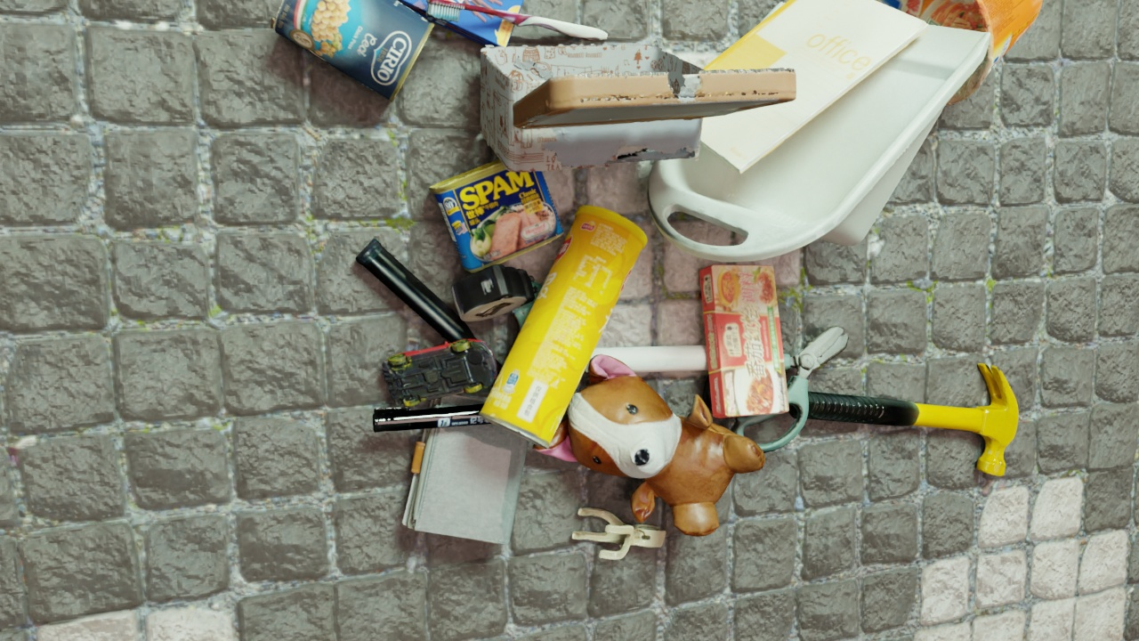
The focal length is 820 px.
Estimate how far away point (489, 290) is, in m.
0.726
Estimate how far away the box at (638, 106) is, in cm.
64.8
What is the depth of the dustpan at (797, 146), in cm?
72.4
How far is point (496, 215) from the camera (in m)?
0.715
